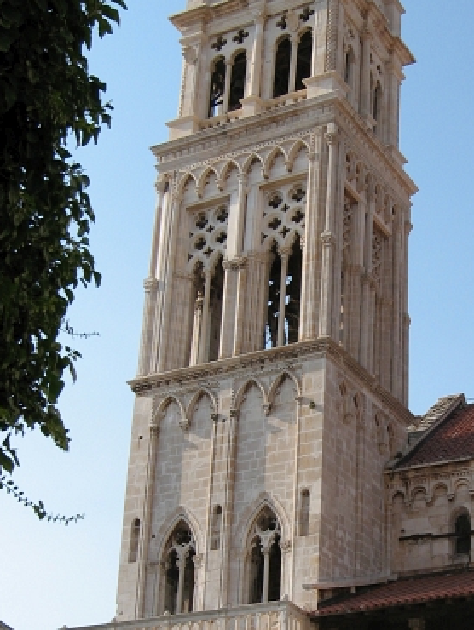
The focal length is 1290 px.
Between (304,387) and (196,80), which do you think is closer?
(304,387)

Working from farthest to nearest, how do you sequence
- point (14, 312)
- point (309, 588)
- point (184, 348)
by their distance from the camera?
point (184, 348), point (309, 588), point (14, 312)

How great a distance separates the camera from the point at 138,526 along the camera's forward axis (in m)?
31.5

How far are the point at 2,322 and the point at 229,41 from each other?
27.1 meters

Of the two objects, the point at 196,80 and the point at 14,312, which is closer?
the point at 14,312

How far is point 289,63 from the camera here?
36985 mm

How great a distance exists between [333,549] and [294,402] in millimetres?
3801

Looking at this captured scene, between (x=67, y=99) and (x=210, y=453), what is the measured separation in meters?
20.1

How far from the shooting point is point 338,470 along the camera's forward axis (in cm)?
3017

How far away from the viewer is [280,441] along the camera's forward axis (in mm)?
30513

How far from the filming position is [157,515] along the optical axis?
103 feet

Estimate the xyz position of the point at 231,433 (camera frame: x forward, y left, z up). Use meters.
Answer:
(31.34, 0.15, -2.89)

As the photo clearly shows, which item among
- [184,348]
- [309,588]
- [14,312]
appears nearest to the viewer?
[14,312]

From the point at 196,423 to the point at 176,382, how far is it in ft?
4.35

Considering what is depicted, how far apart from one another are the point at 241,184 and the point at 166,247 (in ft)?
8.60

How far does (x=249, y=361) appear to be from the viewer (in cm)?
3191

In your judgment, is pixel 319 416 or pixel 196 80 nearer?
pixel 319 416

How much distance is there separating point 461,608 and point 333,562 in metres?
3.57

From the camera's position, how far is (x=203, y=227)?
35375 mm

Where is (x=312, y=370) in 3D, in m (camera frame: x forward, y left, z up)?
(30.84, -1.82, -1.33)

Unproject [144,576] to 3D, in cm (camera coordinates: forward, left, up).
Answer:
(3080, 226, -631)

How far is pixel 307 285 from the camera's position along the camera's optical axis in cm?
3227

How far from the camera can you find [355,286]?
3384 centimetres
